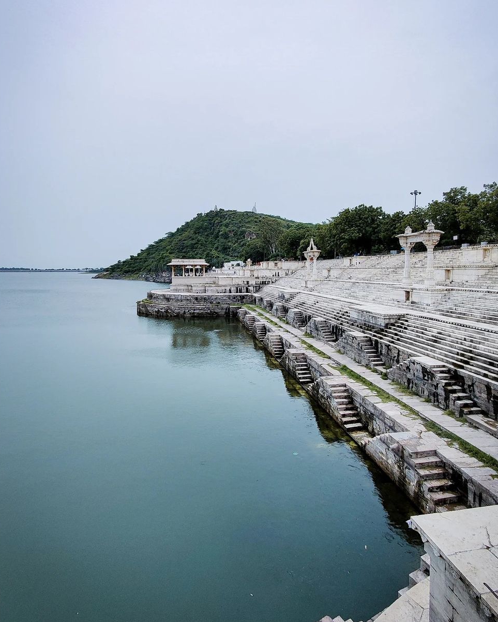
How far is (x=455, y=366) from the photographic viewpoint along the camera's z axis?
400 inches

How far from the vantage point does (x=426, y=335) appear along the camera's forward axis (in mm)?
12790

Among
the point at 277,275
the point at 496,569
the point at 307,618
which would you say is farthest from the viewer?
the point at 277,275

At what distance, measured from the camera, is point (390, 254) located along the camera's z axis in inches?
1409

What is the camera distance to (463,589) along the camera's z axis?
3097 millimetres

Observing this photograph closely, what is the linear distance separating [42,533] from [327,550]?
5358mm

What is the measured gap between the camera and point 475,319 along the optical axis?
12.8 metres

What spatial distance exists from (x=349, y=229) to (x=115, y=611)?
43232mm

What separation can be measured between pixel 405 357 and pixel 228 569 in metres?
8.34

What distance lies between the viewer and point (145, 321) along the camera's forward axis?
124ft

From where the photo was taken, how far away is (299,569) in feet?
21.0

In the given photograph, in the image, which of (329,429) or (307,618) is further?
(329,429)

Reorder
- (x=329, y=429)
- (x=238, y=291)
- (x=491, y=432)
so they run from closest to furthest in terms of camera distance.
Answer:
(x=491, y=432), (x=329, y=429), (x=238, y=291)

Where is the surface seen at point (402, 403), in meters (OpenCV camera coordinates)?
(3.88, 2.34, 9.96)

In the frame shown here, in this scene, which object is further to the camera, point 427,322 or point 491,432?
point 427,322

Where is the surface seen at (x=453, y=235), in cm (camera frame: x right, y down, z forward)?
(1775, -654, 3398)

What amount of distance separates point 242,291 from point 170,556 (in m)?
37.3

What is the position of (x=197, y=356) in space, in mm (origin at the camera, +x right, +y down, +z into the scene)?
(-2937, 2562, 22644)

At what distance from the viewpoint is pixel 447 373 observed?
9859 millimetres

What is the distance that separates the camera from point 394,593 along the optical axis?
5.81m

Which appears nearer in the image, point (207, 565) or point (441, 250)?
point (207, 565)

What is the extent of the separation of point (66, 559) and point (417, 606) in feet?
18.9

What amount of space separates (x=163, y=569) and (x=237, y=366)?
13415 millimetres
